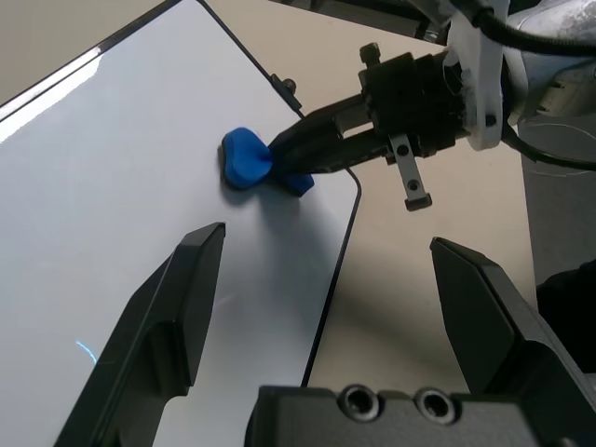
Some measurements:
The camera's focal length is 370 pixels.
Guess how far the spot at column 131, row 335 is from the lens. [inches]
2.9
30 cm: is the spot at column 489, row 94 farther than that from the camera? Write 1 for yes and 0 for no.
0
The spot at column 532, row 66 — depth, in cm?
19.7
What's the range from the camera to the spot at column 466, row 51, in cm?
19.4
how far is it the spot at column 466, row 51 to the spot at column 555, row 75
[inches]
2.0
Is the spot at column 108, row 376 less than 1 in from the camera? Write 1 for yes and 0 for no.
0
